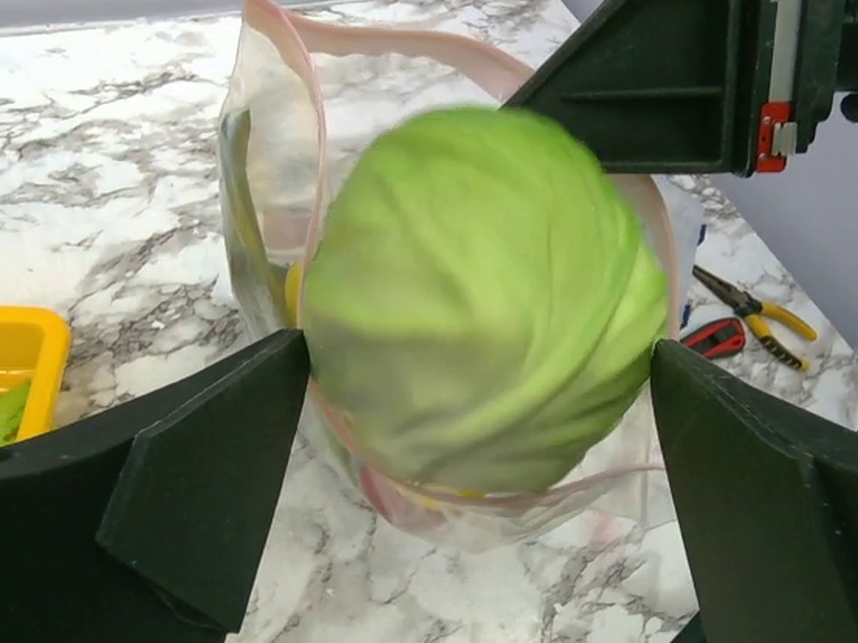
[request] Measured side to side, is the pale green cabbage at <487, 298> larger than 2 inches?
[reply] Yes
[request] Guess how far the pale green cabbage at <487, 298> is from the lens. (Unit: inches)
[reply] Maybe 4.8 inches.
[request] How far is the yellow tray at <36, 336> to the pale green cabbage at <487, 298> in inches?
[reply] About 14.5 inches, straight-line.
